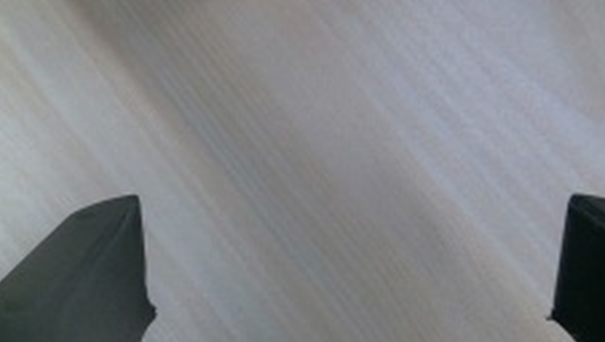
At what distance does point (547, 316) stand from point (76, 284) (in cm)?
15.4

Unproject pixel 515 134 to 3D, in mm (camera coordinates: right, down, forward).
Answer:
(64, -11, 176)

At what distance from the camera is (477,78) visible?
0.578 feet

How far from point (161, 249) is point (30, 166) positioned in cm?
5.1

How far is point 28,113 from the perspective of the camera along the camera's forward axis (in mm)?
189

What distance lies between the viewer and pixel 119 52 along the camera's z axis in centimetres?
18.4

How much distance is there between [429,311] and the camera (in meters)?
0.183

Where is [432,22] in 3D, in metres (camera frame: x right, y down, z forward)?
(0.039, -0.044, 0.176)

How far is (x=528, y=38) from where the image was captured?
174mm

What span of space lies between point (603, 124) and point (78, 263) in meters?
0.157

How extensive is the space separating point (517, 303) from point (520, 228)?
2.4 cm

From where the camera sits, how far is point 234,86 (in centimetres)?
18.3

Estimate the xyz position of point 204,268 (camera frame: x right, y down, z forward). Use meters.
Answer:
(-0.032, 0.032, 0.188)

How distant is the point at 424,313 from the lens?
183 mm

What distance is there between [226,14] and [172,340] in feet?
0.351

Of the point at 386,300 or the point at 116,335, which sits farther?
the point at 386,300

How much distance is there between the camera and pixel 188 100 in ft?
0.604

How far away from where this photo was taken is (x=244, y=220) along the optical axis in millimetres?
186

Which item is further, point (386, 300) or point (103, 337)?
point (386, 300)

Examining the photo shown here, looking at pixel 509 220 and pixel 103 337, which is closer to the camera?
pixel 103 337

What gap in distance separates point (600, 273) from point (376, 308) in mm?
105
